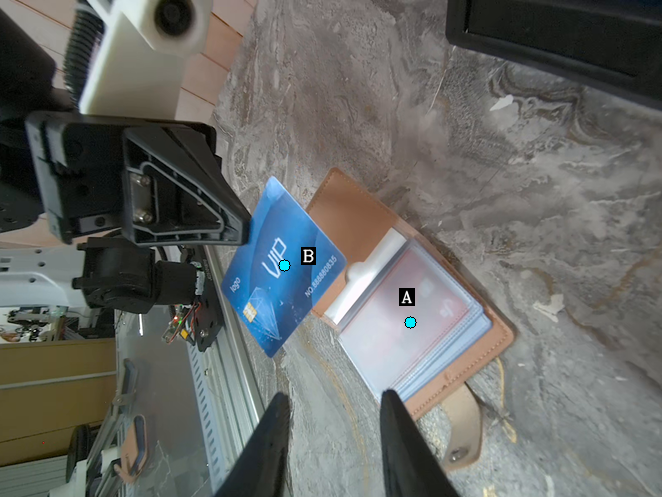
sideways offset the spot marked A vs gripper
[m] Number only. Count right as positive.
0.054
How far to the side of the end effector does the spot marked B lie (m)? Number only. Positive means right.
-0.022
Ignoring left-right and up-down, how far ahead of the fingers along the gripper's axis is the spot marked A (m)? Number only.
0.085
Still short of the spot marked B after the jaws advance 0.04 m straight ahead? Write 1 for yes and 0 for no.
1
